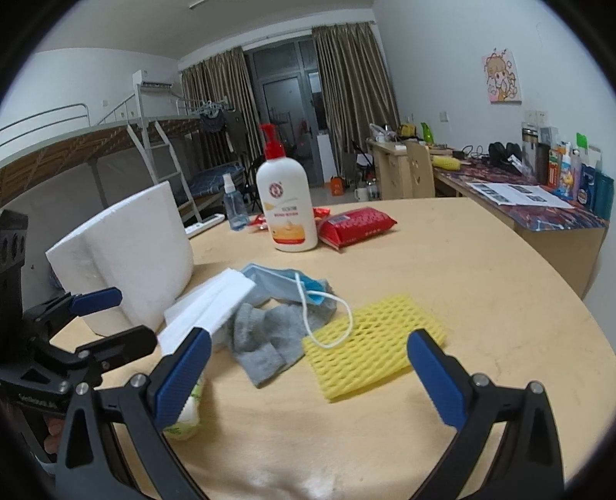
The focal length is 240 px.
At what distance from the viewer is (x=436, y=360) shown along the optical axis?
0.260ft

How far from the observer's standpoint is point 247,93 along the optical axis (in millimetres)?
2905

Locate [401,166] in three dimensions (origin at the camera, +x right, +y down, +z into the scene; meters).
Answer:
(0.626, -0.645, 1.417)

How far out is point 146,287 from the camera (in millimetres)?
241

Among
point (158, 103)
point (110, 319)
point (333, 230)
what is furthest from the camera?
point (158, 103)

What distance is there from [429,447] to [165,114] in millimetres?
4205

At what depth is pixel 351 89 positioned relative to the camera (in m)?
2.750

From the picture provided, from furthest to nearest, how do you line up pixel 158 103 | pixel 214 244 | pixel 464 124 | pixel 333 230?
pixel 158 103, pixel 464 124, pixel 214 244, pixel 333 230

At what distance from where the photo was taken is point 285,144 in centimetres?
349.6

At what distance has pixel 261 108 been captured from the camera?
10.349ft

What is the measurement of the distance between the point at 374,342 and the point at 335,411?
6.1cm

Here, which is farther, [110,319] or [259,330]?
[110,319]

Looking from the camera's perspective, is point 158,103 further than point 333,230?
Yes

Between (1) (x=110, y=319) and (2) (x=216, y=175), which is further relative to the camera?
(2) (x=216, y=175)

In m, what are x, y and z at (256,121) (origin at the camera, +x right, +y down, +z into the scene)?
(-0.819, -2.189, 3.148)

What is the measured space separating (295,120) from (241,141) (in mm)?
924

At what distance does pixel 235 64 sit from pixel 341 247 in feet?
13.244

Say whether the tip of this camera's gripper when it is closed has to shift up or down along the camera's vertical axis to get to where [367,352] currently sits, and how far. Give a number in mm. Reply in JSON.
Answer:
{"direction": "down", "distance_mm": 32}

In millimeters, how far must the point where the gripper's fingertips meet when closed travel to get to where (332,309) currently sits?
116

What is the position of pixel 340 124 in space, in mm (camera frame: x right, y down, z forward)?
(463, -2032, 3038)

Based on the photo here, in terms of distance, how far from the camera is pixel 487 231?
0.328 metres

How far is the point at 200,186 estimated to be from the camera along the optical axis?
2.928 m

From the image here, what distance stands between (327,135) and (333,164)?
0.476 meters

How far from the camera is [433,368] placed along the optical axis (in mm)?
79

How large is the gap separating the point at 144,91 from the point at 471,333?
13.322ft

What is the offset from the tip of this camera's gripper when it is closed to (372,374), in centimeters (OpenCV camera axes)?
(4.5, 4.6, 2.5)

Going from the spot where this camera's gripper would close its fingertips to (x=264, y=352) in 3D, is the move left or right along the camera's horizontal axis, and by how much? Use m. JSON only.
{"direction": "left", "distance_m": 0.040}
